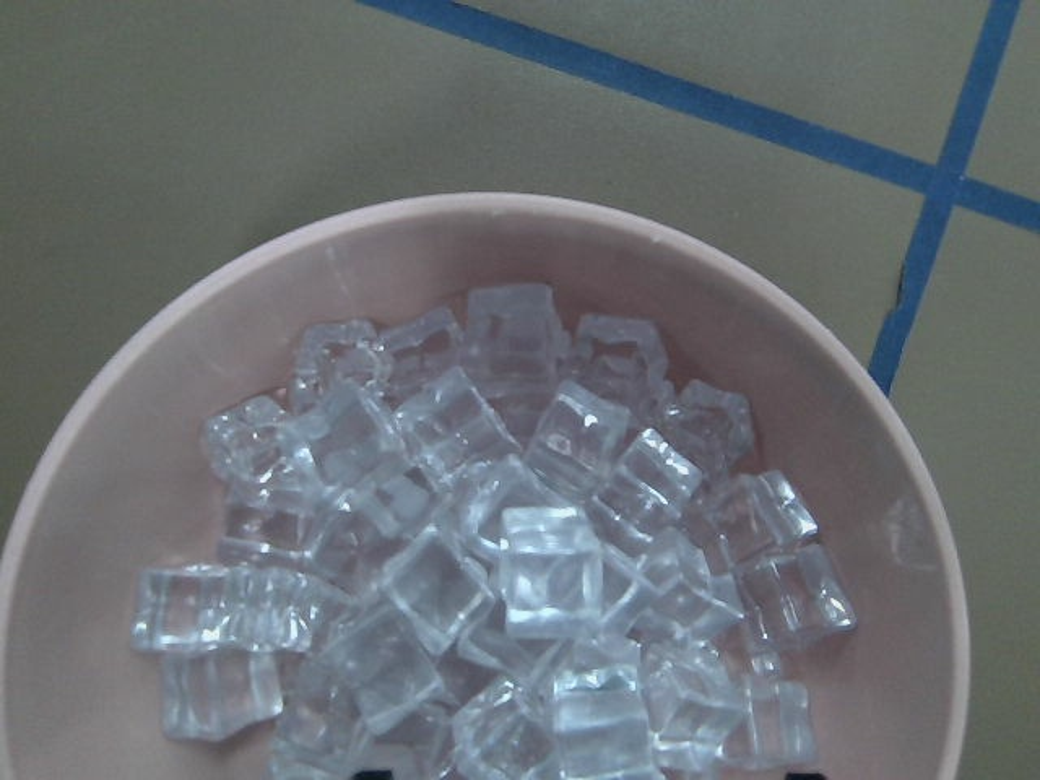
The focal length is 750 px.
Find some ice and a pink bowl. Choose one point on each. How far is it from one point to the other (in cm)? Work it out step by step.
Ice: pixel (218, 691), depth ≈ 19.5 cm
Pink bowl: pixel (121, 499), depth ≈ 17.1 cm
Difference across the image ≈ 5.5 cm
Depth difference = 19.5 - 17.1 = 2.4 cm
Total distance = √(difference across the image² + depth difference²) = √(5.5² + 2.4²) = 6.0 cm
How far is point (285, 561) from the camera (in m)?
0.196
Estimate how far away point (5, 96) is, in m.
0.235
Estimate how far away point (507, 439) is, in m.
0.194
